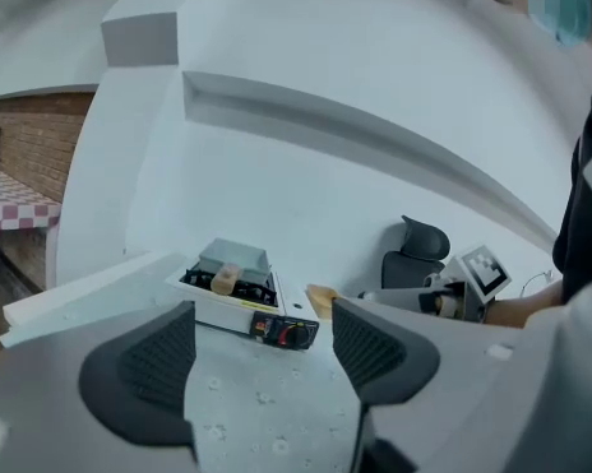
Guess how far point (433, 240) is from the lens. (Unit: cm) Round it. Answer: approximately 80 cm
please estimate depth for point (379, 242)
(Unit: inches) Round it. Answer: approximately 34 in
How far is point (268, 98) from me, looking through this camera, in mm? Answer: approximately 652 mm
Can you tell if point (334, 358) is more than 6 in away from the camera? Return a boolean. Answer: true
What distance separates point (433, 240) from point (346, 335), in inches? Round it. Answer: approximately 36 in
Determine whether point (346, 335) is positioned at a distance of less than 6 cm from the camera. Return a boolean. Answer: false
